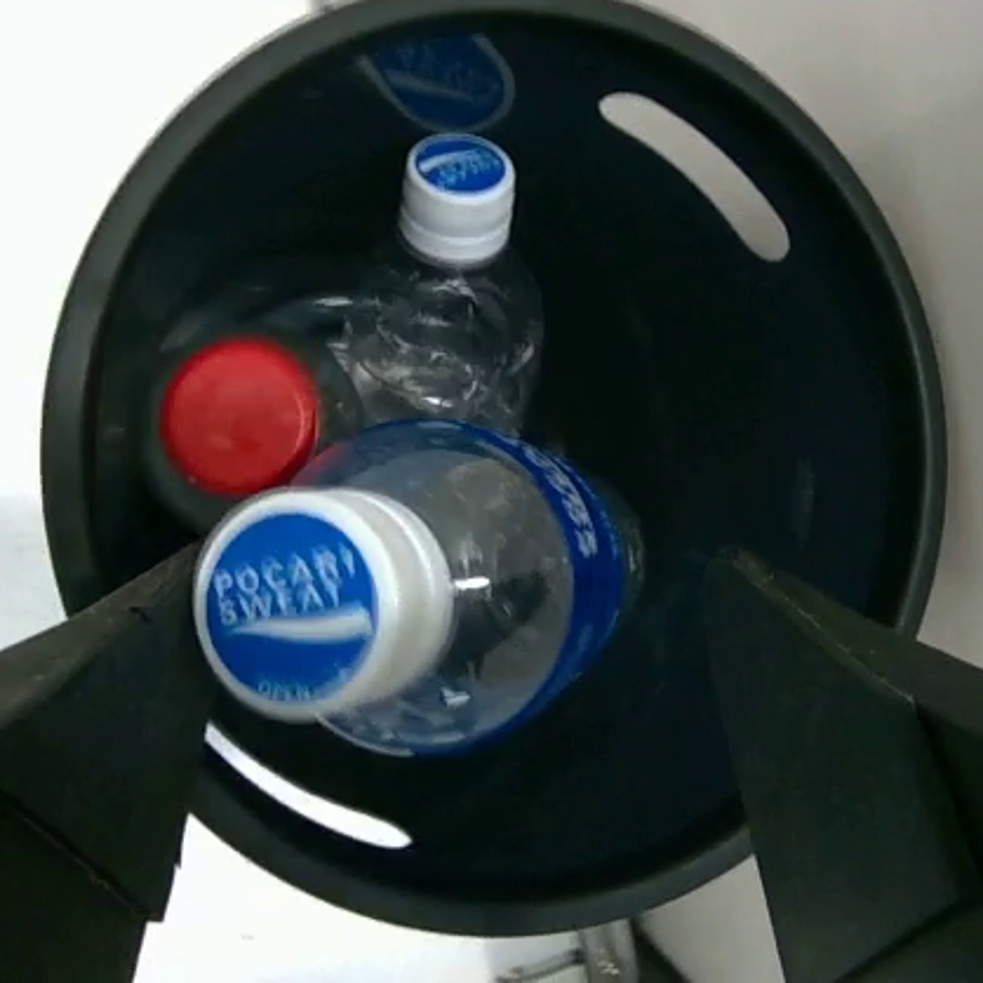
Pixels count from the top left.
Q1. Does the red-capped bottle located at x=236, y=419 come before or after the image centre in a left-to-right scan?
A1. Before.

Q2. Would the bin located at x=843, y=281 have to move rightward in the picture to reach its centre?
A2. No.

